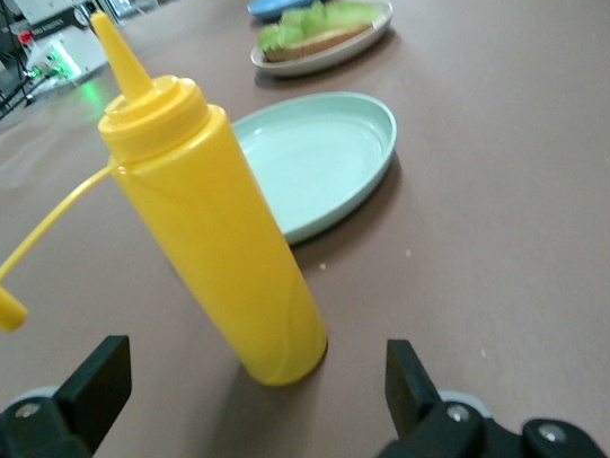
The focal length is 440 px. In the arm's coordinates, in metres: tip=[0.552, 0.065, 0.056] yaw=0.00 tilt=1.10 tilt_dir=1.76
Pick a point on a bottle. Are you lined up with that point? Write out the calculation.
Bottle: at (184, 175)
Going straight down, the gripper lands at: (315, 420)
Error right in the picture ~ 0.000 m
Error up in the picture ~ 0.023 m
Picture right, in the arm's axes = (cos(yaw), sin(yaw)) = (cos(0.00), sin(0.00)) = (1.000, 0.000)
Picture up, in the arm's axes = (-sin(yaw), cos(yaw)) = (0.000, 1.000)
Move = error right * picture right + error up * picture up = 0.000 * (1.000, 0.000) + 0.023 * (0.000, 1.000) = (0.000, 0.023) m
Goal = tip + move = (0.552, 0.065) + (0.000, 0.023) = (0.552, 0.088) m
Length of the move = sqrt(0.000**2 + 0.023**2) = 0.023 m
Lined up (within 0.02 m)? 0.023 >= 0.02, so no
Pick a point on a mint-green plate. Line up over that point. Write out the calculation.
Mint-green plate: at (317, 150)
Going straight down, the gripper lands at: (315, 420)
Error right in the picture ~ 0.016 m
Error up in the picture ~ 0.226 m
Picture right, in the arm's axes = (cos(yaw), sin(yaw)) = (cos(0.00), sin(0.00)) = (1.000, 0.000)
Picture up, in the arm's axes = (-sin(yaw), cos(yaw)) = (0.000, 1.000)
Move = error right * picture right + error up * picture up = 0.016 * (1.000, 0.000) + 0.226 * (0.000, 1.000) = (0.016, 0.226) m
Goal = tip + move = (0.552, 0.065) + (0.016, 0.226) = (0.568, 0.291) m
Length of the move = sqrt(0.016**2 + 0.226**2) = 0.227 m
Lined up to begin with (within 0.02 m)? 0.227 >= 0.02, so no
